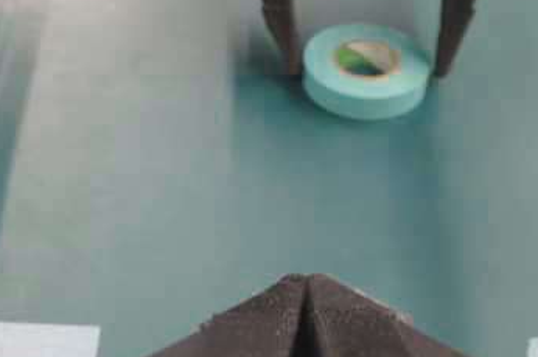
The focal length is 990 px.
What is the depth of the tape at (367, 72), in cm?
43.9
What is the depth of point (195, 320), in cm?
33.9
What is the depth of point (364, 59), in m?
0.433
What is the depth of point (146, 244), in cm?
36.2
